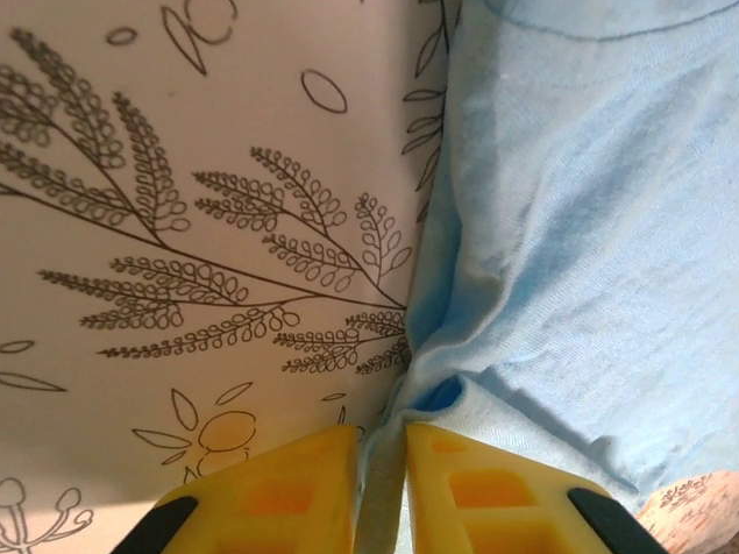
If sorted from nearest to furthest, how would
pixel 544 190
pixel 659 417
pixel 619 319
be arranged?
pixel 544 190 → pixel 619 319 → pixel 659 417

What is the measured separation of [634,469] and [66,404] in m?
0.249

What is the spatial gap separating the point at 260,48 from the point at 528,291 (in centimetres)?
7.0

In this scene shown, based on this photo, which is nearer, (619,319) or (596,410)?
(619,319)

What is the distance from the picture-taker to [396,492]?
93 millimetres

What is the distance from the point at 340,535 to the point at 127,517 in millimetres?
46

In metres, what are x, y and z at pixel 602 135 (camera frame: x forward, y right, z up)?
(0.086, 0.045, 0.027)

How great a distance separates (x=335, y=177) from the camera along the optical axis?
0.069m

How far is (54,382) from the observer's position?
0.209ft

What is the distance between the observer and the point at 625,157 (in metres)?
0.093

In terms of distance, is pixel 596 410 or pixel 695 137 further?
pixel 596 410

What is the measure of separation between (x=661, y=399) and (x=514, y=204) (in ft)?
0.525

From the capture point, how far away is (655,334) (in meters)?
0.151

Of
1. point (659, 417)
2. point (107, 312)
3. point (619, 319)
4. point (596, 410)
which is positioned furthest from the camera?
point (659, 417)

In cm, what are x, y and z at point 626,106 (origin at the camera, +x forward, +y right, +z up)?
(8.6, 4.9, 3.3)

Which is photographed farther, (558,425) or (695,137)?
(558,425)

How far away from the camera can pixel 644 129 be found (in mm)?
92

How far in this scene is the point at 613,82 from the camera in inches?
3.17

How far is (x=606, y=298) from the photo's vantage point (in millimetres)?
119

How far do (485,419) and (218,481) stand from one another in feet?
0.207

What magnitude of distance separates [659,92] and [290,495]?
0.101 metres

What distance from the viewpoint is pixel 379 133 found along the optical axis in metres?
0.069

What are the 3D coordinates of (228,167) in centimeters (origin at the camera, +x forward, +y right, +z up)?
(6.1, -1.9, 1.5)
